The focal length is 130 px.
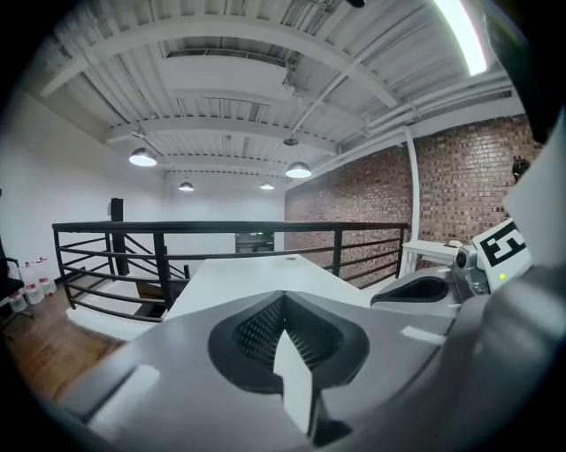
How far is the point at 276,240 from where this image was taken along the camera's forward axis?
6.489 meters

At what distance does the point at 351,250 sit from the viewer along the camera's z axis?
2.816 m

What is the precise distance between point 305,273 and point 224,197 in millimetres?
5554

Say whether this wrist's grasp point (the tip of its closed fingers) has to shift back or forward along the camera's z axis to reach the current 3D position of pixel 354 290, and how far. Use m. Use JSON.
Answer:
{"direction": "forward", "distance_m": 0.300}

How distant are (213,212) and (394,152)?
600.7 cm

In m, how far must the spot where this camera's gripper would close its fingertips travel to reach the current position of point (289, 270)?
0.549

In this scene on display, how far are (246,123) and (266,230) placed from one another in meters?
2.604

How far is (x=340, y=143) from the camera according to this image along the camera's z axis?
2.979 metres

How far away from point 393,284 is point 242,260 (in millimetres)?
746

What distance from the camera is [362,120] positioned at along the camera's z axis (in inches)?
70.52

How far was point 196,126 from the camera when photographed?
196.2cm

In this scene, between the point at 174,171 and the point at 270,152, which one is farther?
the point at 174,171

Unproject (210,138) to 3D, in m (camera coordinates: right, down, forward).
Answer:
(-1.834, -2.229, 2.799)

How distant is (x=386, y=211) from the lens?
2.071m

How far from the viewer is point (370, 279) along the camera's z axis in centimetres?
235.6

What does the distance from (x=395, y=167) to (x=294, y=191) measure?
391.1 cm

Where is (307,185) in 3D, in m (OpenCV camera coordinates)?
(0.895, -1.409, 4.586)

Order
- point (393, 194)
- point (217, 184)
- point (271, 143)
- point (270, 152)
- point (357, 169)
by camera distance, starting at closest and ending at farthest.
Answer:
1. point (393, 194)
2. point (357, 169)
3. point (271, 143)
4. point (270, 152)
5. point (217, 184)

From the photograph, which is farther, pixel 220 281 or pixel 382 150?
pixel 382 150

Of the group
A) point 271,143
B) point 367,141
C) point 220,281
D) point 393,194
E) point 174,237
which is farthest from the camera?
point 174,237

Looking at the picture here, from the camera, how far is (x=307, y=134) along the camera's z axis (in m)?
2.704

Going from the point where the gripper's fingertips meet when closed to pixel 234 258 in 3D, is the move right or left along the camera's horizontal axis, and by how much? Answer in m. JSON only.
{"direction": "left", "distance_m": 0.308}

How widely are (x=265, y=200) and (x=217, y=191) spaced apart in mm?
2152

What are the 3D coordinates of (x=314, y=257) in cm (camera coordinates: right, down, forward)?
(110.5, 110.3, 443.1)

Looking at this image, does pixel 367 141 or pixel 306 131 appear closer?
pixel 367 141

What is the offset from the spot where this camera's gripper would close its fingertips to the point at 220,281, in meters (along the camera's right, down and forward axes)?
(-0.254, 0.171, 0.374)

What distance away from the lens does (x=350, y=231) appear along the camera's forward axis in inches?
112.60
